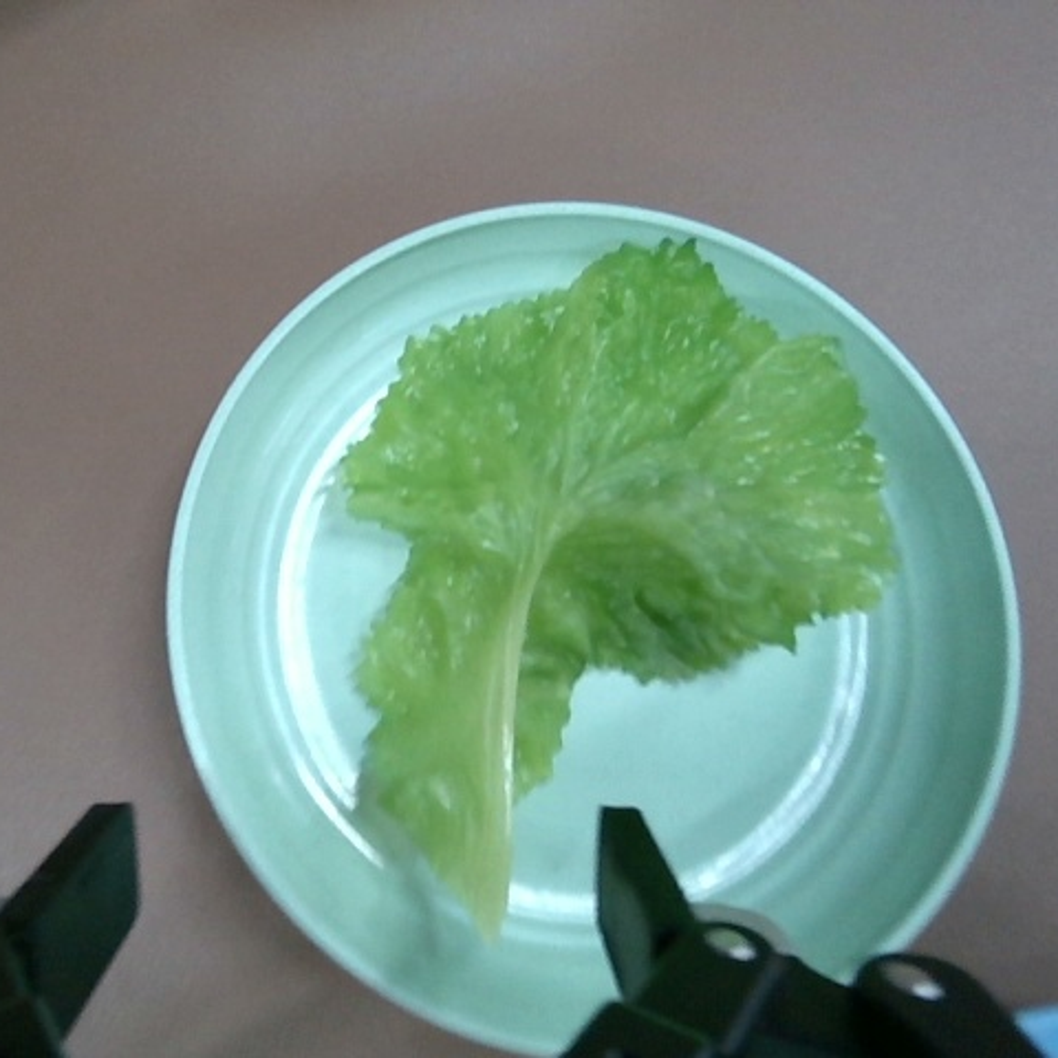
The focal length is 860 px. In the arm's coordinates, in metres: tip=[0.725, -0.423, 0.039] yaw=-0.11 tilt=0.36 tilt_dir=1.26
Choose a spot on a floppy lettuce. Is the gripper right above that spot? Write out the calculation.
Floppy lettuce: pixel (629, 479)
Spot straight below the gripper: (365, 850)
Gap right in the image ≈ 0.063 m
Gap up in the image ≈ 0.082 m
Image right, in the arm's axes = (cos(yaw), sin(yaw)) = (cos(-0.11), sin(-0.11)) = (0.994, -0.110)
Image up, in the arm's axes = (-sin(yaw), cos(yaw)) = (0.110, 0.994)
Move = gap right · image right + gap up · image up = 0.063 · (0.994, -0.110) + 0.082 · (0.110, 0.994) = (0.072, 0.075) m
New position = tip + move = (0.725, -0.423) + (0.072, 0.075) = (0.797, -0.348) m
Length of the move = √(0.072² + 0.075²) = 0.104 m
Lined up (within 0.02 m)? 0.104 ≥ 0.02, so no
